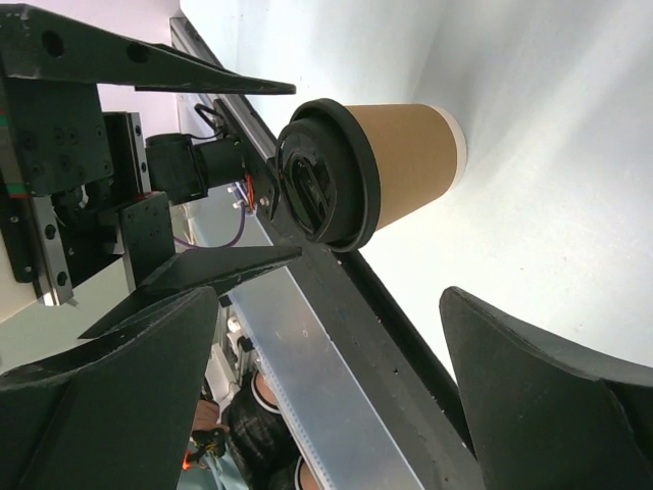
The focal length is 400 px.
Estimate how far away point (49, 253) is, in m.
0.154
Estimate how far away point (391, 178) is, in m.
0.210
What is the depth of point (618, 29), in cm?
16.8
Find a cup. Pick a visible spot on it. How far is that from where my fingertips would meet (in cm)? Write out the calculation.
Where the fingertips would meet: pixel (327, 293), depth ≈ 14.9 cm
Cup: pixel (403, 163), depth ≈ 21.5 cm
Forward = object depth - fingertip depth = 21.5 - 14.9 = 6.6 cm
Right of the fingertips ≈ 4.0 cm
Down from the fingertips ≈ -6.2 cm
Distance = √(forward² + right² + down²) = √(6.6² + 4.0² + (-6.2)²) = 9.9 cm
